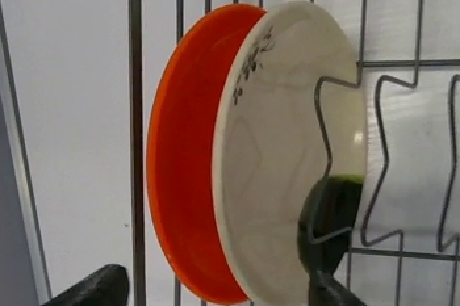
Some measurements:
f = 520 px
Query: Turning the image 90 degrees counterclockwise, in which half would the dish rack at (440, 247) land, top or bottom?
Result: Top
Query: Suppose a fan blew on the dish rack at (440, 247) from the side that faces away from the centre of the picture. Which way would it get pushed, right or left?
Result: Left
